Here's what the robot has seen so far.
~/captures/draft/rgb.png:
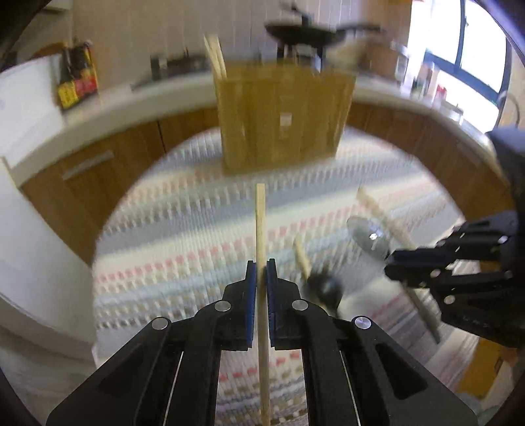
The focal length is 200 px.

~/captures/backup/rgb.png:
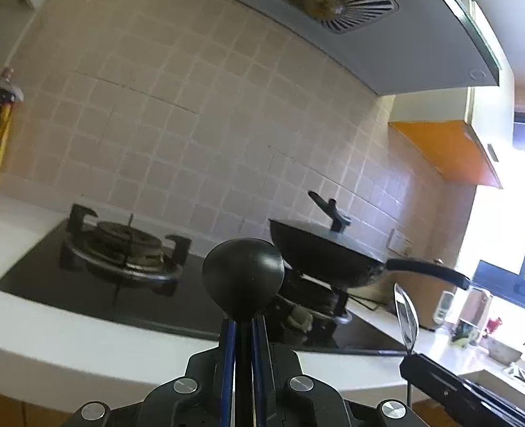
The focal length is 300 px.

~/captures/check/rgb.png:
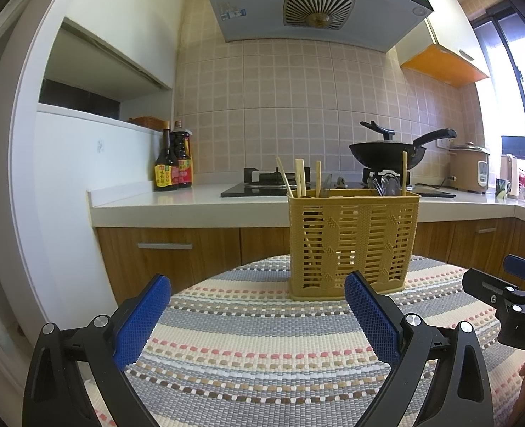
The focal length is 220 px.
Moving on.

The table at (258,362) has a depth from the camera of 184 mm.
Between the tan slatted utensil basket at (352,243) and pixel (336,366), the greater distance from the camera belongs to the tan slatted utensil basket at (352,243).
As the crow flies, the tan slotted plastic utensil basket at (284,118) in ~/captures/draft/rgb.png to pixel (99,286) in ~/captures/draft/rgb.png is 301 mm.
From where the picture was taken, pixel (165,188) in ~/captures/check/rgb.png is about 760 mm away.
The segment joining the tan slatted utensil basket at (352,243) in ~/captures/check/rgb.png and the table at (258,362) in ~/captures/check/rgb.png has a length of 179 mm.
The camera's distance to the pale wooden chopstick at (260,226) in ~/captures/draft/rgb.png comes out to 142 mm.
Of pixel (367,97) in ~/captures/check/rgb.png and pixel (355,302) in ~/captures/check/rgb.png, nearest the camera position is pixel (355,302) in ~/captures/check/rgb.png.
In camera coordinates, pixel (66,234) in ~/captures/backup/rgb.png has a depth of 427 mm.
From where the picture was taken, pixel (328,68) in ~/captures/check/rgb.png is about 883 mm away.
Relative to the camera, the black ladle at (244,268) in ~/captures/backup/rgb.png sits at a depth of 125 mm.
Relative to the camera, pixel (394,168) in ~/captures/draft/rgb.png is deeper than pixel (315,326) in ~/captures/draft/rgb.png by 253 mm.
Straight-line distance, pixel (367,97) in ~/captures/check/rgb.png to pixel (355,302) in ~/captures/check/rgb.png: 1148 mm.
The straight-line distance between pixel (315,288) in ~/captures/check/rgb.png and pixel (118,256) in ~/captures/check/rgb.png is 490 mm.
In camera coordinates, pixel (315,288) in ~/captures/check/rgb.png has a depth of 281 mm.
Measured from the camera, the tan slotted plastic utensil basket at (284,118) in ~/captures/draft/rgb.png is 224 mm away.
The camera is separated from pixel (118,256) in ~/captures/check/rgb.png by 473 mm.
